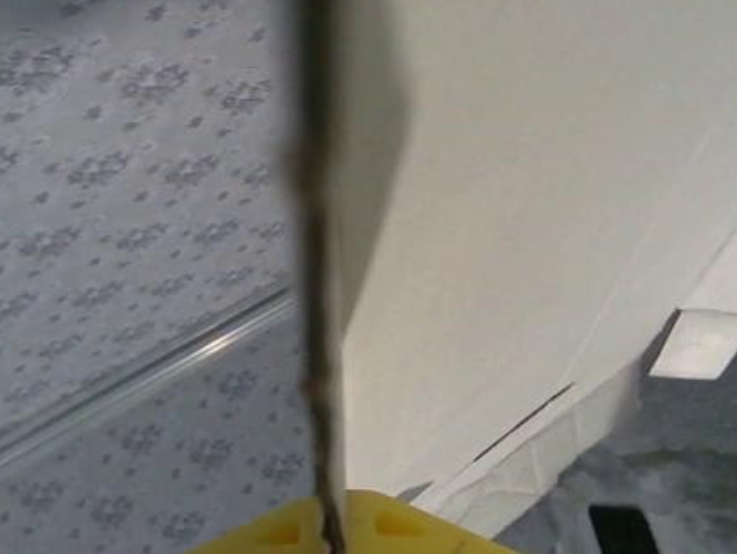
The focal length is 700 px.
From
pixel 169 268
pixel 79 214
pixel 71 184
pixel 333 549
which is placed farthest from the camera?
pixel 169 268

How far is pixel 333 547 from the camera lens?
0.250 ft

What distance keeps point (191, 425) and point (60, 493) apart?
17.0cm

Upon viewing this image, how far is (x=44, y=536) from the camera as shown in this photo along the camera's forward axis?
787 mm

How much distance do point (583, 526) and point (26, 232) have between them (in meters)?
0.446

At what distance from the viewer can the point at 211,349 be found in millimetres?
866

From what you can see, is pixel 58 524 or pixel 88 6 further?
pixel 58 524

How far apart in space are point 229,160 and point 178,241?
4.34 inches

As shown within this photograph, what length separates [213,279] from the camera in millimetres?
781

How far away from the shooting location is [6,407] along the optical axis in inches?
29.53

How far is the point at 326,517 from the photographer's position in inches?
3.29

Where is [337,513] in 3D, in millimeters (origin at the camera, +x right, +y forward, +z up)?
(-4, 85, -28)

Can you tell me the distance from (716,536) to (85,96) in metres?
0.497

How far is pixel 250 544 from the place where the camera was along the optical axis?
77 mm

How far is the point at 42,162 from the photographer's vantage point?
484 mm

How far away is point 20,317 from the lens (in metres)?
0.628

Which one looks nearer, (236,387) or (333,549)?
(333,549)

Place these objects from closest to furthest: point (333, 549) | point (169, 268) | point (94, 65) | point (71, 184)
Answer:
point (333, 549)
point (94, 65)
point (71, 184)
point (169, 268)

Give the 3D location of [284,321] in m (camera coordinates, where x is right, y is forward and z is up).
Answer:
(-0.107, 0.891, -0.056)

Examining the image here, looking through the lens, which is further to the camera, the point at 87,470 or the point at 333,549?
the point at 87,470

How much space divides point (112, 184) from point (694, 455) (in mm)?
453

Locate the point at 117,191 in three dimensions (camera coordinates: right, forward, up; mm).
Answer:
(-204, 558, 69)

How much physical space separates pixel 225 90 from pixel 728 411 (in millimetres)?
398
